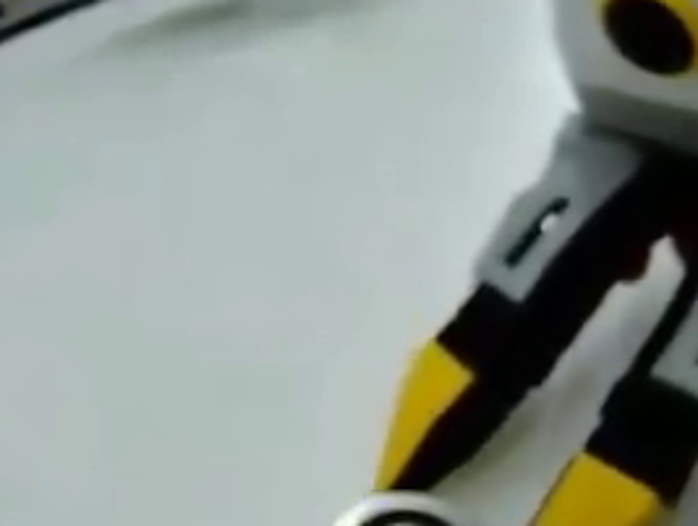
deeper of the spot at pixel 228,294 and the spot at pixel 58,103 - The spot at pixel 58,103
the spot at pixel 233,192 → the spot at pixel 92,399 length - 0.146 meters
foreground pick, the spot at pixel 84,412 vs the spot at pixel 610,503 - The spot at pixel 610,503
